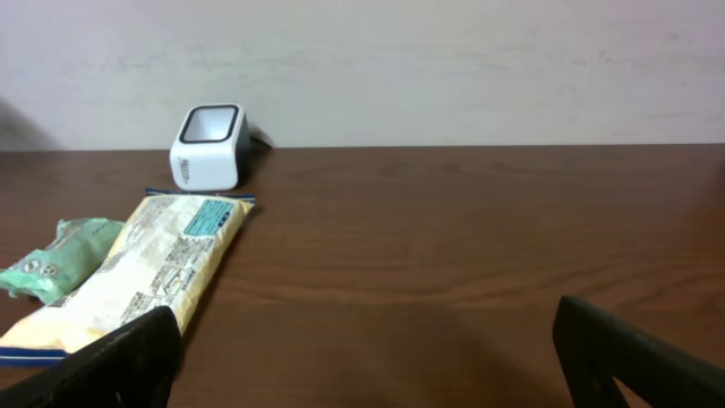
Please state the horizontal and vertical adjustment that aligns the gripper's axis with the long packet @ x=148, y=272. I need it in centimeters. 18.5 centimeters to the left; 11.7 centimeters down
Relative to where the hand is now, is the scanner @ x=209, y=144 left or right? left
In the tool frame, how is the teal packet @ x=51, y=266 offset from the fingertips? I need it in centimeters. 27.7 centimeters to the left; 11.6 centimeters down; 19.8 centimeters forward
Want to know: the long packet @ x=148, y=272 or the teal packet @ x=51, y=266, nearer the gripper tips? the long packet
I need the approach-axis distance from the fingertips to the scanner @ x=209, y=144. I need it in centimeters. 39.6 centimeters
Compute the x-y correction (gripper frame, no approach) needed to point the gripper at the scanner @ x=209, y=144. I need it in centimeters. 20.0 centimeters to the left; 5.9 centimeters down
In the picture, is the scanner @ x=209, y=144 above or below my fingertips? above
